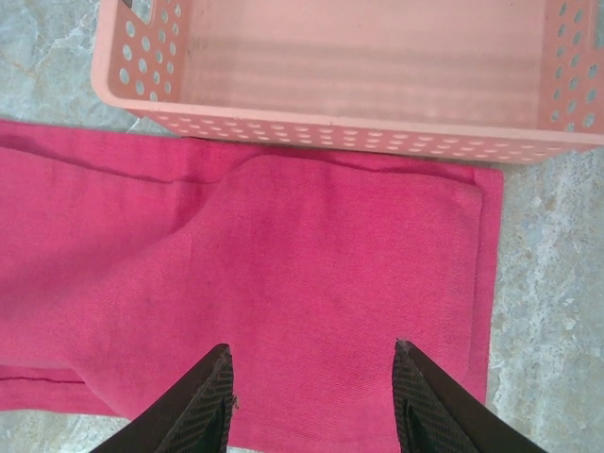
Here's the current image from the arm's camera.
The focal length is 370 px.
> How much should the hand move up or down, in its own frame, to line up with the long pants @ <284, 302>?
94 mm down
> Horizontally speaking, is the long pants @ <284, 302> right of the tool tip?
no
